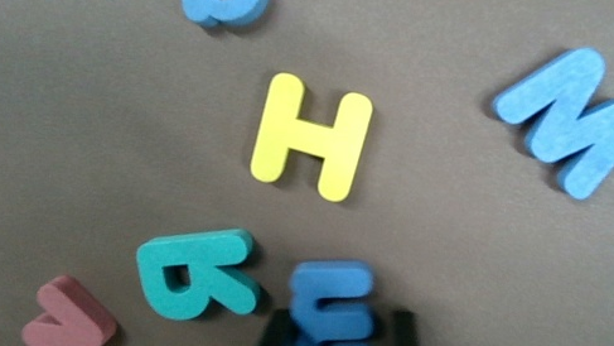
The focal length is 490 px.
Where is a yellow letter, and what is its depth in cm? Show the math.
Pixel: (335, 144)
Opposite edges: (261, 123), (360, 151)
Apparent span = sqrt((360 - 261)^2 + (151 - 123)^2) = 103 px
Actual span: about 2.9 cm
Depth = focal length * actual span / apparent span = 490 * 2.9 / 103 = 13.8 cm
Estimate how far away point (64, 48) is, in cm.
14.5
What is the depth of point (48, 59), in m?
0.145
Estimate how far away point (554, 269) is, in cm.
15.2
